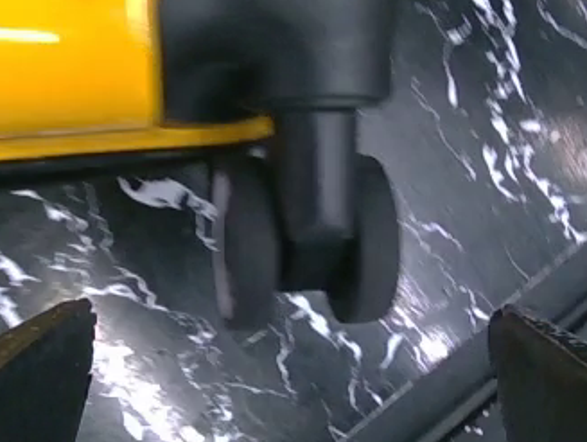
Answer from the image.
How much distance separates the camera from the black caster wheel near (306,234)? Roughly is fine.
Somewhere near 18 cm.
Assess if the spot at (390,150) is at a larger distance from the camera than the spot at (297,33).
Yep
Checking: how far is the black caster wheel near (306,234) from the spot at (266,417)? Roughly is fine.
Roughly 24 cm.
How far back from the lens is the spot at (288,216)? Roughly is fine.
18 cm, roughly.
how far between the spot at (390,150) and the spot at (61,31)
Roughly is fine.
Roughly 27 cm.
